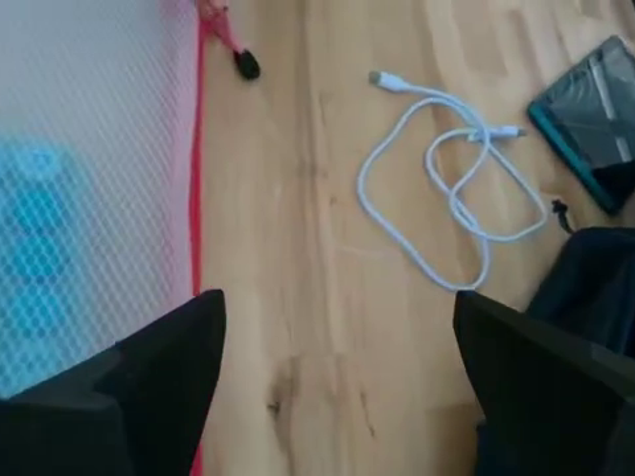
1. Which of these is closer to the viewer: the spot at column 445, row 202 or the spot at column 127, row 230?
The spot at column 127, row 230.
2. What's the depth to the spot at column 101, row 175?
About 0.205 m.
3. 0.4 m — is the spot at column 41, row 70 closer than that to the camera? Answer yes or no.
Yes.
